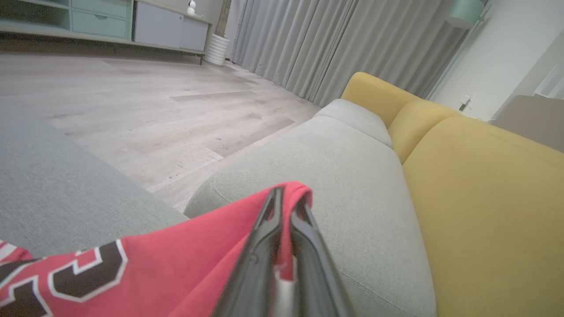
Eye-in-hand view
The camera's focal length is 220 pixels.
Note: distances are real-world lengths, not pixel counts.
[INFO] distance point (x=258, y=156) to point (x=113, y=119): 98.4 centimeters
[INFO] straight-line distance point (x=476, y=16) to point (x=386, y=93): 115.9 centimeters
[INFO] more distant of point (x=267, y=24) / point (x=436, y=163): Point (x=267, y=24)
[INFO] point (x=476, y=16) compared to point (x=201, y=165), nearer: Point (x=201, y=165)
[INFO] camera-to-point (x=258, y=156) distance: 59.0 centimeters
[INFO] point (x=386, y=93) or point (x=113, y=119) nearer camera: Point (x=113, y=119)
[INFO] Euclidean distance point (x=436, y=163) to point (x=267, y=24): 342.7 centimeters
